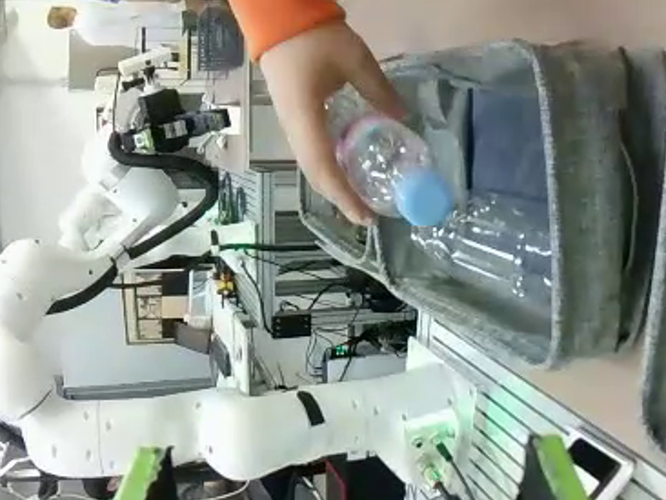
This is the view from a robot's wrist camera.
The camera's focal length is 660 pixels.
the spot at pixel <417, 457> camera range: 96.7cm
the spot at pixel <585, 164> camera range: 38.0cm
the spot at pixel <144, 380> camera range: 492.5cm
the spot at pixel <495, 406> camera range: 88.1cm
